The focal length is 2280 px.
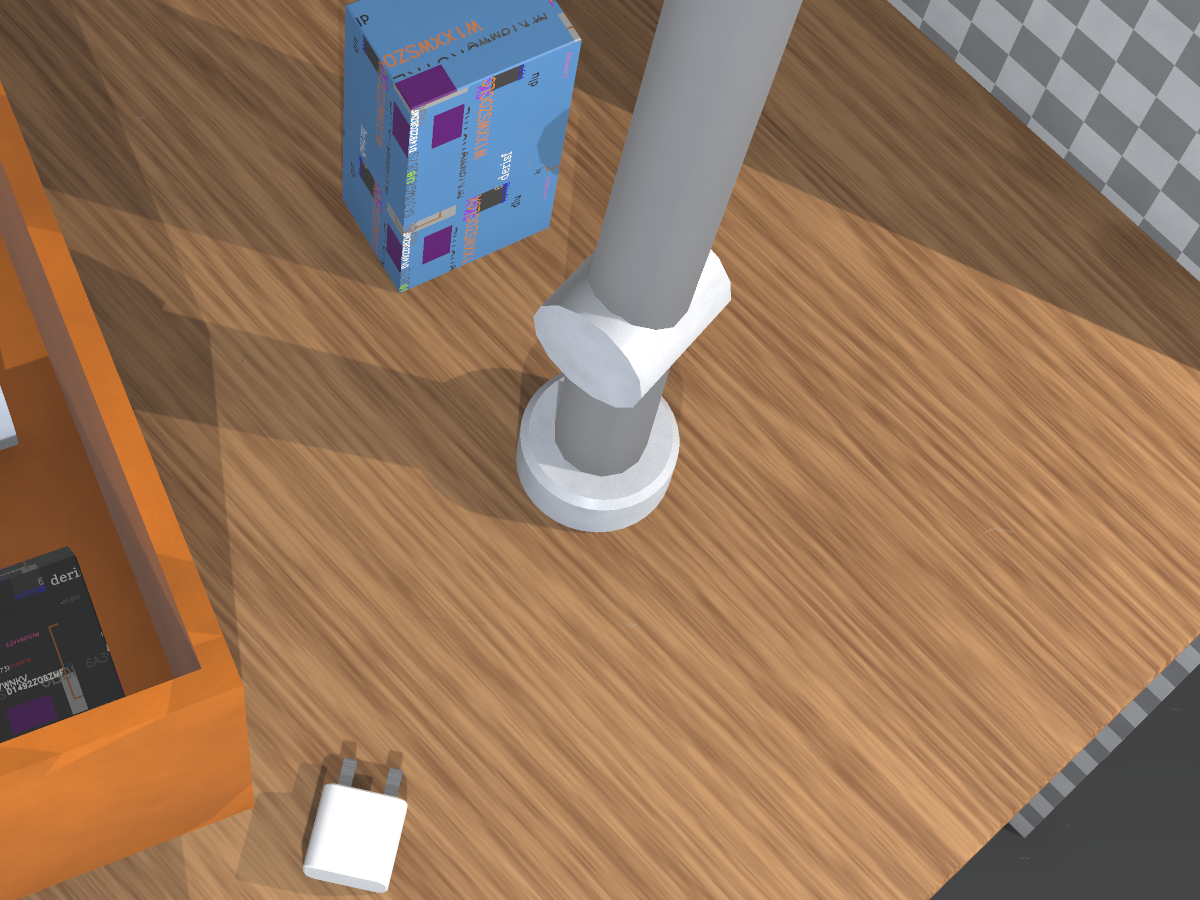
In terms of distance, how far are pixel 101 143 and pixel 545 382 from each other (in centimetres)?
27.2

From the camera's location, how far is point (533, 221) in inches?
47.58

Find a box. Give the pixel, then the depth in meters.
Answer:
[453,126], 1.077 meters

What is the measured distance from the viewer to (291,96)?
4.078ft

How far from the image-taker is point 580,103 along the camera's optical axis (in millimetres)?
1262

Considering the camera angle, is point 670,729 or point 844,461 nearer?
point 670,729

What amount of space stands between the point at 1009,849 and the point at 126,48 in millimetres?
1020

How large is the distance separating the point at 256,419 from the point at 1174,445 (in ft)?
1.58

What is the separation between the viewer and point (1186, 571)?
1179 mm

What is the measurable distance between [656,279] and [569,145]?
1.044 ft

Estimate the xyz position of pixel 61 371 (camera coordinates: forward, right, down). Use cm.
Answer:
(110.5, -26.1, -3.8)

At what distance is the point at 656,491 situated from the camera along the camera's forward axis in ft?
3.71

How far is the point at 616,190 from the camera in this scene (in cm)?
92.1

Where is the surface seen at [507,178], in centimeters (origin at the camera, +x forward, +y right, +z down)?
(115.1, -4.7, -13.7)

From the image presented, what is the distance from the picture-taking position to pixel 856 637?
1.14m

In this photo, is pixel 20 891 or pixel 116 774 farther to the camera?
pixel 20 891

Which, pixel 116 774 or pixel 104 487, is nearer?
pixel 116 774

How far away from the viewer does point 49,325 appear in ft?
3.53
